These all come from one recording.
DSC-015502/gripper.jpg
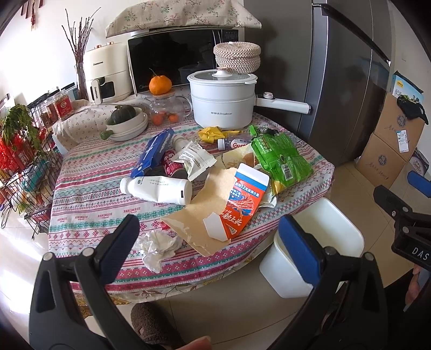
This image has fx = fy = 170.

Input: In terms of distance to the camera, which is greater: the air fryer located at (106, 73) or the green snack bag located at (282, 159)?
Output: The air fryer
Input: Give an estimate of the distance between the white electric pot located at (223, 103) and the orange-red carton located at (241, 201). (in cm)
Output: 29.8cm
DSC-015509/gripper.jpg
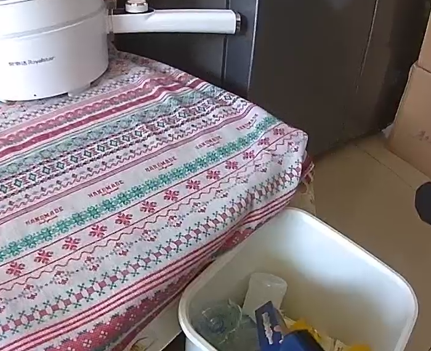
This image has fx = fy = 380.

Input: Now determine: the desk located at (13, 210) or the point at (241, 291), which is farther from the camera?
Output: The point at (241, 291)
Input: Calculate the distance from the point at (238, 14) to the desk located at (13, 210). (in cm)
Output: 44.6cm
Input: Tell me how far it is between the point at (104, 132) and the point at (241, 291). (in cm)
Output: 26.8cm
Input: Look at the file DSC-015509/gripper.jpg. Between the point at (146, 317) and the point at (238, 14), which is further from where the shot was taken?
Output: The point at (238, 14)
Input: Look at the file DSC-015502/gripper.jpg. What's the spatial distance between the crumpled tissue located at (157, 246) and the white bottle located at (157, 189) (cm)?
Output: 13.4cm
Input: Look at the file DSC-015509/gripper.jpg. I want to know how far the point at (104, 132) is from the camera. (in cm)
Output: 46.0cm
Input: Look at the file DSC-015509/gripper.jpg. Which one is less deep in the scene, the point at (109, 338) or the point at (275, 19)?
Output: The point at (109, 338)
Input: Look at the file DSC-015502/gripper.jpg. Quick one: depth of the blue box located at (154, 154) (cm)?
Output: 36.5cm
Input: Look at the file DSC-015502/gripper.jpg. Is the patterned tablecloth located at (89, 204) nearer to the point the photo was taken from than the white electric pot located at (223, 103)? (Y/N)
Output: Y
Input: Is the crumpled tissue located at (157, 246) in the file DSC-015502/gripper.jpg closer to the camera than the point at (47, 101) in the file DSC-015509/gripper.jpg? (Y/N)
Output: Y
